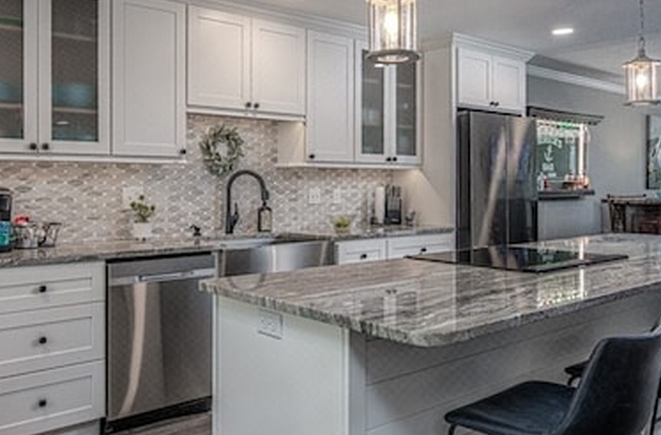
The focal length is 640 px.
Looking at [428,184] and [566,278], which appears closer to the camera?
[566,278]

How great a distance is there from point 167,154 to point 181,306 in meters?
0.89

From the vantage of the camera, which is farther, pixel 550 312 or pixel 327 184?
pixel 327 184

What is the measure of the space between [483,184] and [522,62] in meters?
1.34

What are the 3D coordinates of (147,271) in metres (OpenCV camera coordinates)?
(-0.93, 0.27, 3.22)

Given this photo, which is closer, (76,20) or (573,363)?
(573,363)

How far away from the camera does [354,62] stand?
181 inches

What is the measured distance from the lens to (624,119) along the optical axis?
8.05 m

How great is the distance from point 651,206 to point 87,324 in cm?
600

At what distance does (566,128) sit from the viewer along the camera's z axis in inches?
269

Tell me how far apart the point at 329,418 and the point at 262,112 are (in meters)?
2.74

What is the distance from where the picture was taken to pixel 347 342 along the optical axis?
5.31 feet

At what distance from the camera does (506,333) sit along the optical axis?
2143 mm

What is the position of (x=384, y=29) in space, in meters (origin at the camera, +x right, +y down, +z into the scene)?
(0.18, -0.64, 2.13)

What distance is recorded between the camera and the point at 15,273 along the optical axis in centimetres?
284

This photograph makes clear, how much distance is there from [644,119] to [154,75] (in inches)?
281

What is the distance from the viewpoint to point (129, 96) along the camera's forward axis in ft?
11.4

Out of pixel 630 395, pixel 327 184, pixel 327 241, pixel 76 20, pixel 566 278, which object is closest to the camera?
pixel 630 395

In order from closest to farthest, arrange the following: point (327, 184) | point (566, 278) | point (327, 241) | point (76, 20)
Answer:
point (566, 278), point (76, 20), point (327, 241), point (327, 184)

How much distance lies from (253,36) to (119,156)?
3.97ft

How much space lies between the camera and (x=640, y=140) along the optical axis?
8428 mm

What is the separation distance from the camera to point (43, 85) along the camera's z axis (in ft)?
10.4

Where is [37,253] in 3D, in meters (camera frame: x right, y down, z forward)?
(-1.39, 0.17, 3.01)
